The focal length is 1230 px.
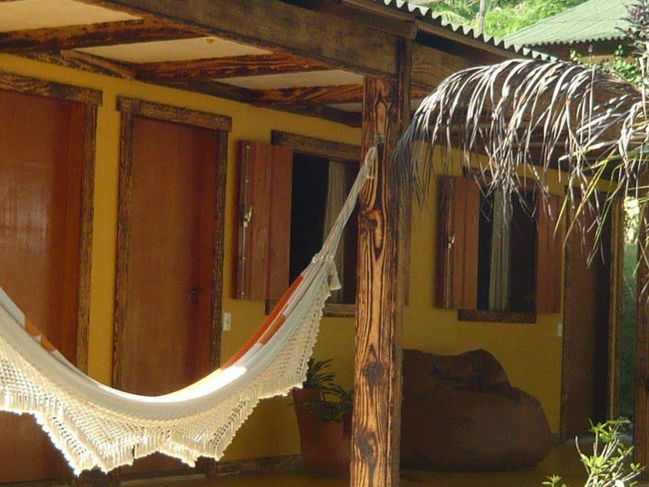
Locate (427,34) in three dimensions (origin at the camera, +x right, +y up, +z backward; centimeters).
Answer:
(46, 92, -543)

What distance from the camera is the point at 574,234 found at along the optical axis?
9403 mm

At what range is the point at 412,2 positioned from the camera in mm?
7105

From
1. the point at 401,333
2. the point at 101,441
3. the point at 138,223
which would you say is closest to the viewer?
the point at 101,441

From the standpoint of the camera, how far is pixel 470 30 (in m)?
5.29

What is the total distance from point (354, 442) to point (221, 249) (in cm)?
178

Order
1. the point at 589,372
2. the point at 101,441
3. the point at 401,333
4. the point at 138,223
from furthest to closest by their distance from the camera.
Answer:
the point at 589,372 > the point at 138,223 > the point at 401,333 > the point at 101,441

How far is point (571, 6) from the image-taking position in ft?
57.5

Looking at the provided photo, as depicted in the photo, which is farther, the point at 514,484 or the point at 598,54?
the point at 598,54

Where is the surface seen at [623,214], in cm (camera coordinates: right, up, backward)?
(205, 20, -831)

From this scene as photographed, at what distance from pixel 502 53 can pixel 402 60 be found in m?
0.54

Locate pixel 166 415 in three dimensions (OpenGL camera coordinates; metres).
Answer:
(-0.53, -0.58, -4.19)

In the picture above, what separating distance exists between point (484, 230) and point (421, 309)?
104cm

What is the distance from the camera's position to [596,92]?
4.70 m

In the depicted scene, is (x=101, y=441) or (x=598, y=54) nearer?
(x=101, y=441)

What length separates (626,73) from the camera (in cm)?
870

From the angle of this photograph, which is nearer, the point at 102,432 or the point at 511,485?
the point at 102,432

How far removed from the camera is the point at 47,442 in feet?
19.6

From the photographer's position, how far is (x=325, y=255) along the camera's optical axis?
5.04m

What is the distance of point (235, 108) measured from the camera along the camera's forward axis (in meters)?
6.75

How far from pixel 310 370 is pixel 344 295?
2.32 feet

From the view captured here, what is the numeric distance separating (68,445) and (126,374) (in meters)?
2.36

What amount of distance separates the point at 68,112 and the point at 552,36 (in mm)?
6135
